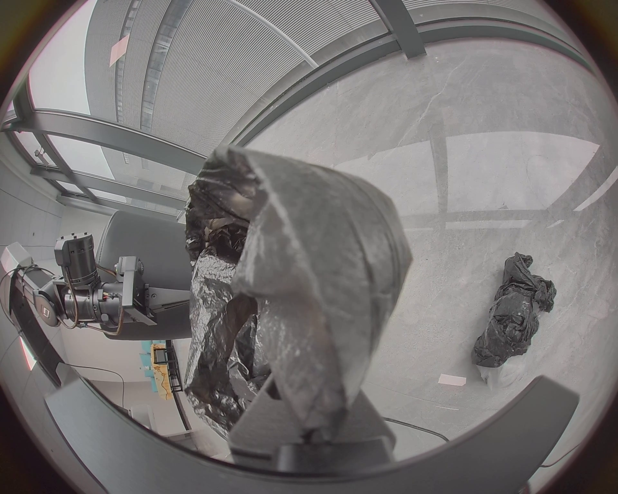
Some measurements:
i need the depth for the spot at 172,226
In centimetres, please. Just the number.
35.4
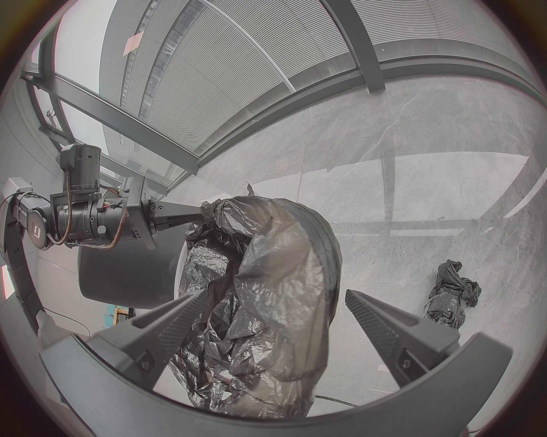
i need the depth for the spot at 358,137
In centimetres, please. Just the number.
36.5
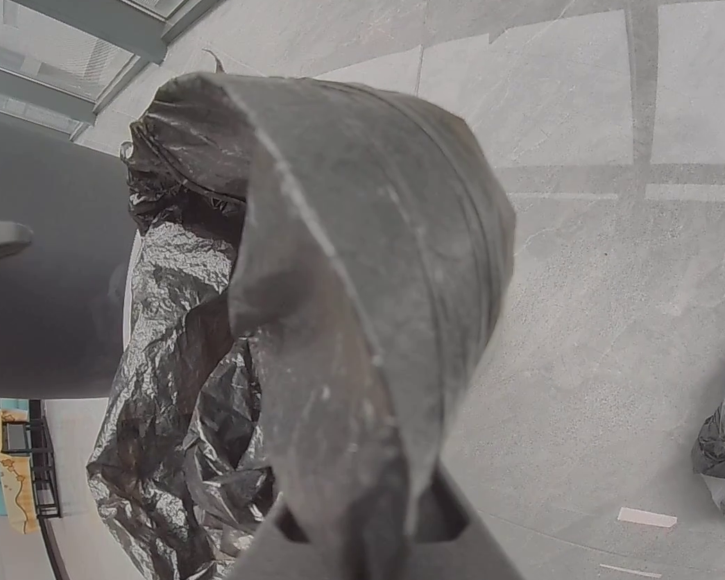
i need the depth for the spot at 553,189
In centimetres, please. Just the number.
28.6
